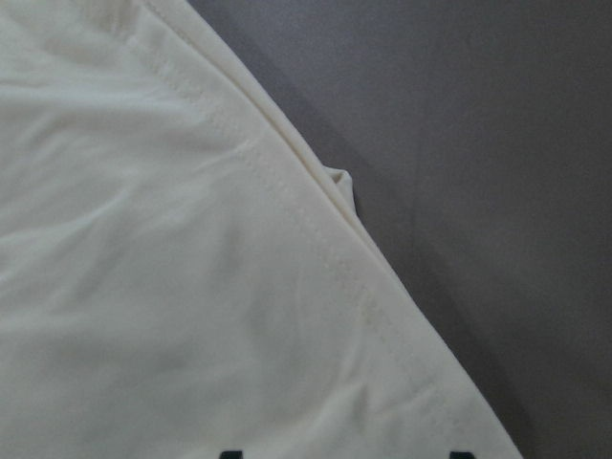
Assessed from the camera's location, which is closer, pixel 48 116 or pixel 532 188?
pixel 532 188

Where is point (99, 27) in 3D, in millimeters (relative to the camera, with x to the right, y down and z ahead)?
(-99, -96, 211)

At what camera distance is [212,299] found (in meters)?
0.18

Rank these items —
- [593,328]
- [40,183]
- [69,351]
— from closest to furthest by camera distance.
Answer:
[593,328] → [69,351] → [40,183]

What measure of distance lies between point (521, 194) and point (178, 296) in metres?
0.14

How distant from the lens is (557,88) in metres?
0.17

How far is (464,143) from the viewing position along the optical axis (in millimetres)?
174

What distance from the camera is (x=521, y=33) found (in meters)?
0.18

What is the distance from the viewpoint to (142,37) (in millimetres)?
202

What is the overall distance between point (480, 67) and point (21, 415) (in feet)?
0.75

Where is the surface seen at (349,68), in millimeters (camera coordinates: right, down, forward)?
(18, -67, 187)

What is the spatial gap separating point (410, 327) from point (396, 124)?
80 millimetres

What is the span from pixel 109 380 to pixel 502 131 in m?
0.18

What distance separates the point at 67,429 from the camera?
0.17 m

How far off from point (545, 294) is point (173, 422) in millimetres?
147

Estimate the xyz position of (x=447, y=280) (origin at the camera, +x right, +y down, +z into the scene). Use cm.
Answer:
(5.3, 2.0, 16.7)

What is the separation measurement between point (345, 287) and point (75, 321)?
11.0 centimetres

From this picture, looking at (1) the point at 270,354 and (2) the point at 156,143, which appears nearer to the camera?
(1) the point at 270,354

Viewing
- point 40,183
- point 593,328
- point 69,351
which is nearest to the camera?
point 593,328

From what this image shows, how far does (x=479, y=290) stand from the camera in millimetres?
164

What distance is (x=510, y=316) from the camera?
0.16m

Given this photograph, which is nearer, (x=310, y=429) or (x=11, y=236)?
(x=310, y=429)

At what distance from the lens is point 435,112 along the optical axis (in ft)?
0.58
